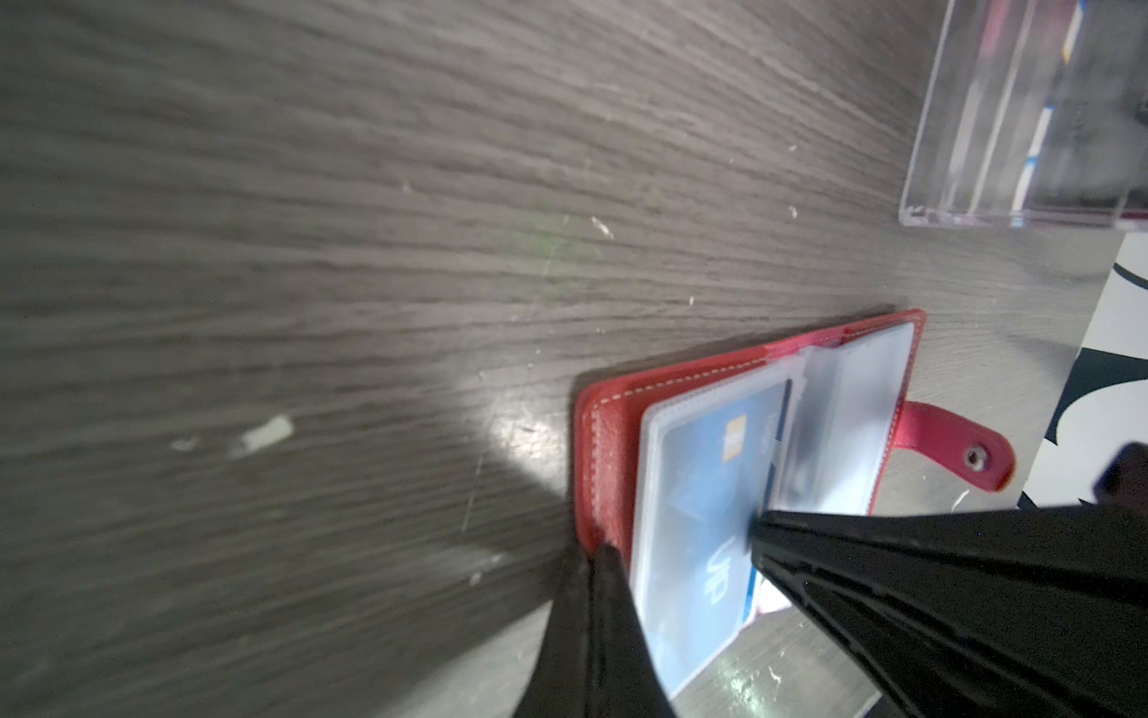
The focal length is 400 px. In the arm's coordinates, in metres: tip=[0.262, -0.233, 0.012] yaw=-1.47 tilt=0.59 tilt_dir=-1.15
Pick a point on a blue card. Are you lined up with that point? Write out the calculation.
Blue card: pixel (701, 497)
Spot straight below the gripper: (572, 566)
Error right in the picture ≈ 0.031 m
Error up in the picture ≈ 0.012 m
Picture right, in the arm's axes = (cos(yaw), sin(yaw)) = (cos(-1.47), sin(-1.47)) = (0.101, -0.995)
Picture up, in the arm's axes = (-sin(yaw), cos(yaw)) = (0.995, 0.101)
Move = error right · picture right + error up · picture up = 0.031 · (0.101, -0.995) + 0.012 · (0.995, 0.101) = (0.015, -0.030) m
Target = tip + move = (0.262, -0.233) + (0.015, -0.030) = (0.277, -0.263) m
Length of the move = √(0.015² + (-0.030)²) = 0.034 m
Lined up (within 0.02 m)? 0.034 ≥ 0.02, so no
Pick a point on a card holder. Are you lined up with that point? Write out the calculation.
Card holder: pixel (611, 447)
Spot straight below the gripper: (572, 566)
Error right in the picture ≈ 0.006 m
Error up in the picture ≈ 0.031 m
Picture right, in the arm's axes = (cos(yaw), sin(yaw)) = (cos(-1.47), sin(-1.47)) = (0.101, -0.995)
Picture up, in the arm's axes = (-sin(yaw), cos(yaw)) = (0.995, 0.101)
Move = error right · picture right + error up · picture up = 0.006 · (0.101, -0.995) + 0.031 · (0.995, 0.101) = (0.031, -0.003) m
Target = tip + move = (0.262, -0.233) + (0.031, -0.003) = (0.293, -0.236) m
Length of the move = √(0.031² + (-0.003)²) = 0.031 m
Lined up (within 0.02 m)? 0.031 ≥ 0.02, so no
